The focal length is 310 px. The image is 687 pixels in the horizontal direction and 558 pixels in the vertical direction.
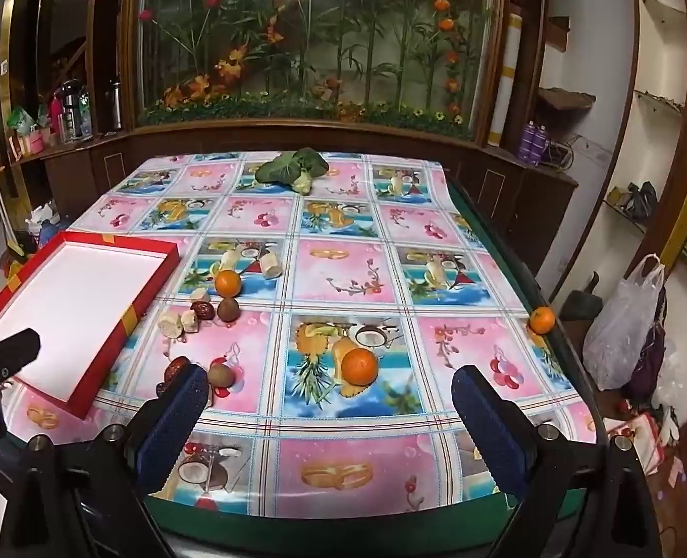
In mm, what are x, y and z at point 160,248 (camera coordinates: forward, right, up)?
(373, -252, 42)

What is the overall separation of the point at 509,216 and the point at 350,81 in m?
1.030

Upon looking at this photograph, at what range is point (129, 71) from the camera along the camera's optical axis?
0.997 meters

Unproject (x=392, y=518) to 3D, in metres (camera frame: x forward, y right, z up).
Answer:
(0.178, 0.039, -0.178)

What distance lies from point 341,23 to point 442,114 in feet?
2.135

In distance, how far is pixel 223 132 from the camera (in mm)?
1252

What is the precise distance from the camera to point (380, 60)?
1175 millimetres

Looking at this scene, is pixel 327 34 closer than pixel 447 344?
No

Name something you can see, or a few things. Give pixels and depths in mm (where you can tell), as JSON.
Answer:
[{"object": "white plastic bag", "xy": [626, 326]}, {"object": "fruit-patterned tablecloth", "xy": [346, 265], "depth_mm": 418}, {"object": "green leafy vegetable", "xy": [293, 168], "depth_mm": 565}]

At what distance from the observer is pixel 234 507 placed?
0.170 metres

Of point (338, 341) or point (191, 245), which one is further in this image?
point (191, 245)

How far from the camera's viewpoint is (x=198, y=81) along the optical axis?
3.710ft

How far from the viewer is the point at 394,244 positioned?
47.2cm

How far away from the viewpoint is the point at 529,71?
109.1 cm

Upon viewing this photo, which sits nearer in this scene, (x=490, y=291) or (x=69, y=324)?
(x=69, y=324)

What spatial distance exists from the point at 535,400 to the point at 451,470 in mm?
127

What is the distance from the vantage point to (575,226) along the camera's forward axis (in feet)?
4.412

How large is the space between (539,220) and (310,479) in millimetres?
1719
